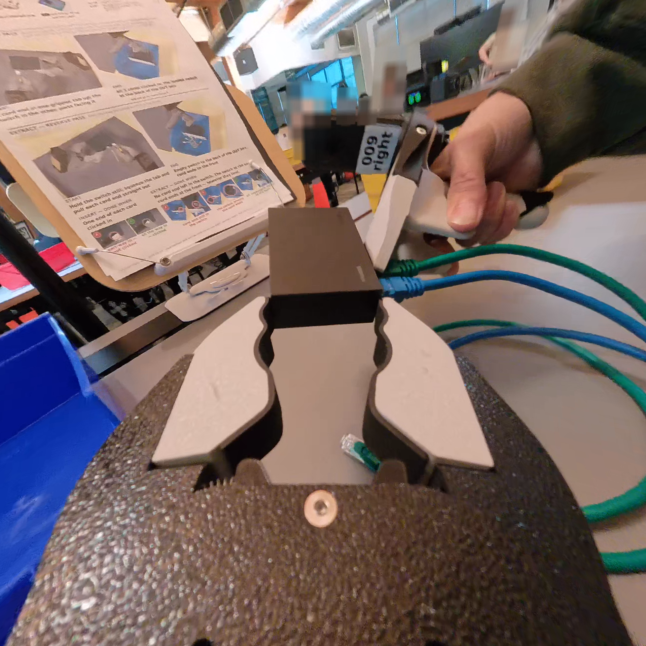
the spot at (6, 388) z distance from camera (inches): 12
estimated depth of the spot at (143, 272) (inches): 14
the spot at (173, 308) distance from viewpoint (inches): 20
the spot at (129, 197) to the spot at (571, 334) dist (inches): 19
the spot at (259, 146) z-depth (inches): 18
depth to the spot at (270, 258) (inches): 5
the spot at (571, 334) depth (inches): 8
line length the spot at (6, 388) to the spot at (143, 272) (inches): 8
